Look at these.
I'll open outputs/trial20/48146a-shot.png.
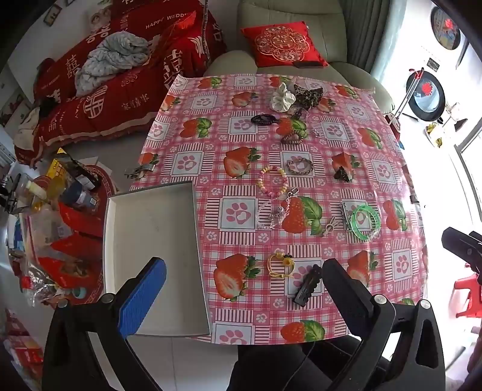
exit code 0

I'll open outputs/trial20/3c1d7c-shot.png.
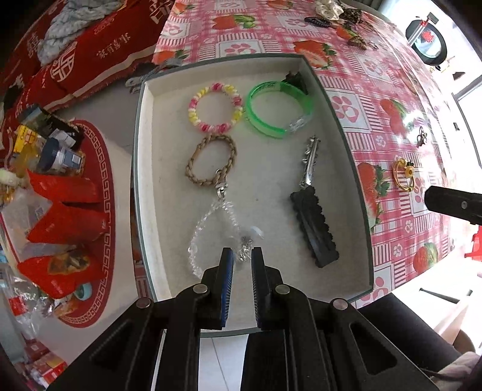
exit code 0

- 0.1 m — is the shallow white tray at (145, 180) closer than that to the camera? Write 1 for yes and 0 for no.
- 0
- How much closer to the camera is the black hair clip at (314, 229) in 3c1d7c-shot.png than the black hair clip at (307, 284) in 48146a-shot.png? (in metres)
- 0.127 m
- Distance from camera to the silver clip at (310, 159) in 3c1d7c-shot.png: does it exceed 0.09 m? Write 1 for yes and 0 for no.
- 1
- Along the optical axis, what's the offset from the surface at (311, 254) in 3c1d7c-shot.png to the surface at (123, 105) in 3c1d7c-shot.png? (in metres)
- ~0.605 m
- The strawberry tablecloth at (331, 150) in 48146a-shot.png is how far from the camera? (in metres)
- ~0.412 m
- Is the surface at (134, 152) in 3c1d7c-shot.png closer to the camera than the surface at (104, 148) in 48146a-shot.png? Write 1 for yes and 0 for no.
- 1
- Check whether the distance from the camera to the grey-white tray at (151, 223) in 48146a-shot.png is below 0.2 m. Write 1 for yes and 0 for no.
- 0
